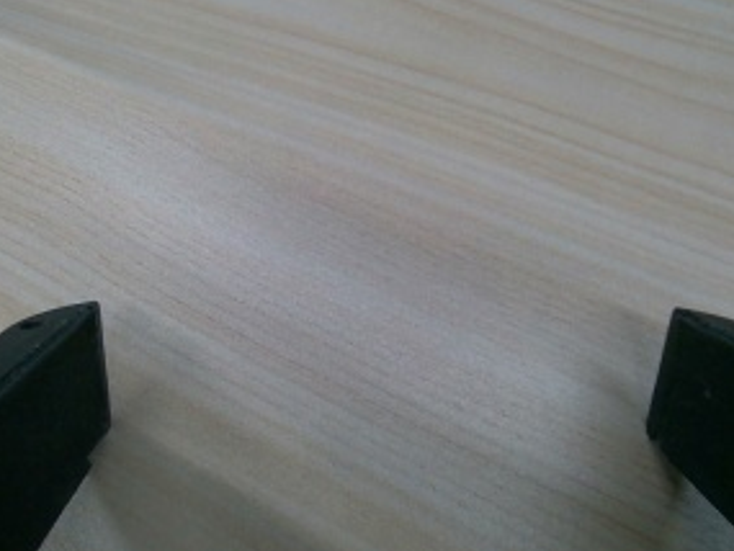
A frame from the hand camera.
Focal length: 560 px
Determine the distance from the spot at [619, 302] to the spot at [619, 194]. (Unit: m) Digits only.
0.032

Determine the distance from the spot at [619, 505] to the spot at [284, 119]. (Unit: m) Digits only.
0.129

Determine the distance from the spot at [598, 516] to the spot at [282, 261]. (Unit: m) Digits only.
0.092

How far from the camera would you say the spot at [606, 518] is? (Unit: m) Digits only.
0.122

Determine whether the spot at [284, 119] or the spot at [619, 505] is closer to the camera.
spot at [619, 505]

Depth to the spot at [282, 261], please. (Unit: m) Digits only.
0.144

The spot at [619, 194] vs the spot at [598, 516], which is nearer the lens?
spot at [598, 516]

